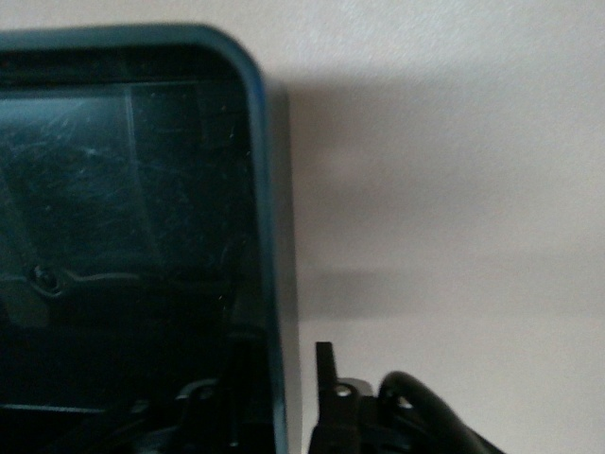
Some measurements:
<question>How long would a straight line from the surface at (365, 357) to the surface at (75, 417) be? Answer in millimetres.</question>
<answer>About 195 mm.</answer>
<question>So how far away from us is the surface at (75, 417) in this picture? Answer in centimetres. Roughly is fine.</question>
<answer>Estimated at 24 cm.</answer>
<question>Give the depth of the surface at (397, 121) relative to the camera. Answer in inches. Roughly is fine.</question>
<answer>About 7 in from the camera.</answer>
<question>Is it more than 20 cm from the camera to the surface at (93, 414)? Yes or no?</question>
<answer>Yes.</answer>
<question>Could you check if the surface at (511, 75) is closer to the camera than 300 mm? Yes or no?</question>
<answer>Yes.</answer>
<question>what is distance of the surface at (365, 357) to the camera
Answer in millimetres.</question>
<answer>226 mm or so.</answer>
